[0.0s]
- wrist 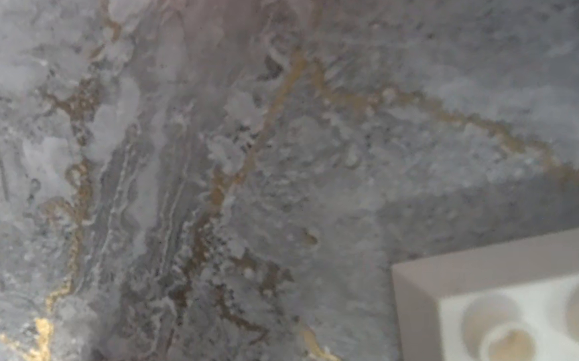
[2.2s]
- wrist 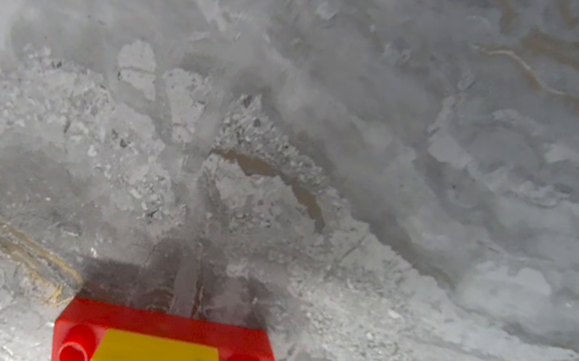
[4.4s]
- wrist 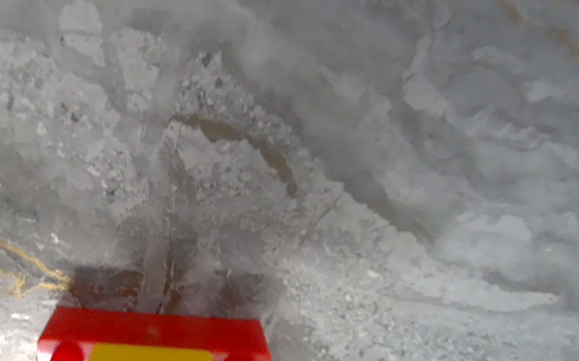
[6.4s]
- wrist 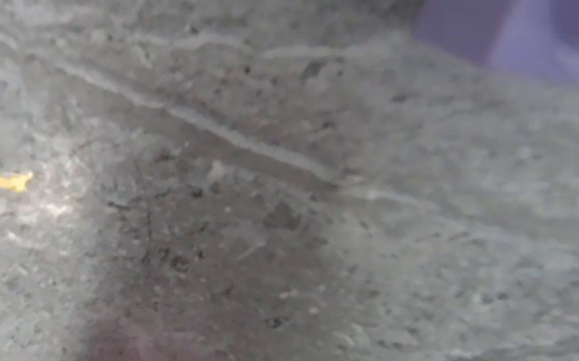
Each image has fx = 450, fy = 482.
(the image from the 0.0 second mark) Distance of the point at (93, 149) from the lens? ~8.8 centimetres
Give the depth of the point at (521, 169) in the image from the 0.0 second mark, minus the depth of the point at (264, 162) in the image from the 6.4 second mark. 3.3 centimetres
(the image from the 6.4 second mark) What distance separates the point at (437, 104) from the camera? ~7.7 centimetres
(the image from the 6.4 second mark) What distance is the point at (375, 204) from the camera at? ~8.2 centimetres
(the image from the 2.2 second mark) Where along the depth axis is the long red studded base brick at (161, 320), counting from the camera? ~13.2 centimetres
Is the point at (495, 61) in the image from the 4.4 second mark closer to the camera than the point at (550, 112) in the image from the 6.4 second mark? No
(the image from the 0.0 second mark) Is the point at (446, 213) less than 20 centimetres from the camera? Yes
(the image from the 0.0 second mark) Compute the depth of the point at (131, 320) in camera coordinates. ~9.5 centimetres
